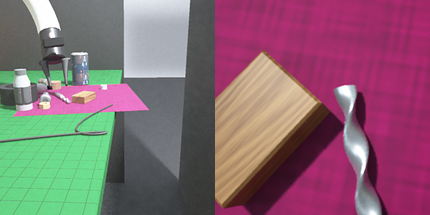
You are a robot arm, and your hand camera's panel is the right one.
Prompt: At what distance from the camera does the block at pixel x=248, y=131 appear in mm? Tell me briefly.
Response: About 150 mm from the camera.

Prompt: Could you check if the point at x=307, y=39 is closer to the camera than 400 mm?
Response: yes

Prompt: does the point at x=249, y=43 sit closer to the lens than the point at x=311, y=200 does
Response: no

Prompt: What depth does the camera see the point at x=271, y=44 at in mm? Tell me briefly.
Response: About 183 mm from the camera.

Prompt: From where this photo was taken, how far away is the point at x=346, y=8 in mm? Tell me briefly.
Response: That's 177 mm.

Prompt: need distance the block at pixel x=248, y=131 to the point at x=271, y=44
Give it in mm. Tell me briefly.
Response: roughly 59 mm

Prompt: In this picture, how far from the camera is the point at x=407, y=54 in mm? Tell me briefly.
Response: Roughly 162 mm from the viewpoint.

